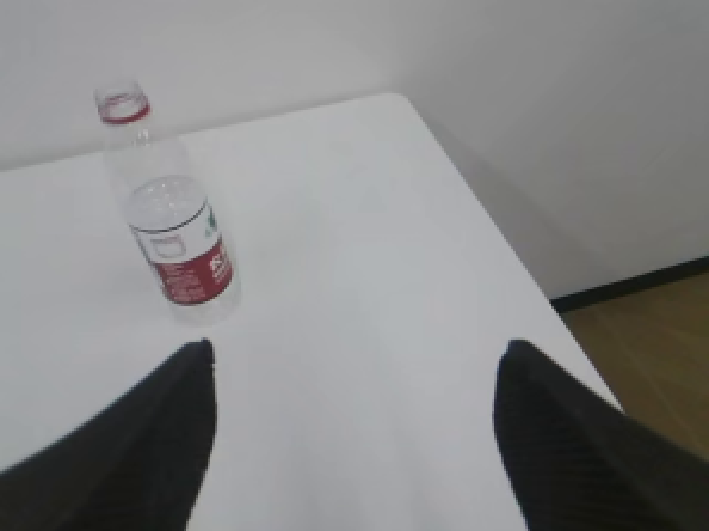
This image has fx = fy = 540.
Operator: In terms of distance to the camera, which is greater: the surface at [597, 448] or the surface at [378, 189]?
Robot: The surface at [378, 189].
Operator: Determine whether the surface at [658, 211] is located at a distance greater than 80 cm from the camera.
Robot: Yes.
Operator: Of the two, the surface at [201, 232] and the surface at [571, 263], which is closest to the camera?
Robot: The surface at [201, 232].
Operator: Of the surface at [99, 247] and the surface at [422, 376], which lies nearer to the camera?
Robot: The surface at [422, 376].
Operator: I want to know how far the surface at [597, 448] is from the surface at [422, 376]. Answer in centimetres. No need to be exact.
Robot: ~38 cm.
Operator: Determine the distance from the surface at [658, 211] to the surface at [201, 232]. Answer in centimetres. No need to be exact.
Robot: ~104 cm.
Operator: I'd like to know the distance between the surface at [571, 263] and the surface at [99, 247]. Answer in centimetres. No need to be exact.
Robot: ~97 cm.
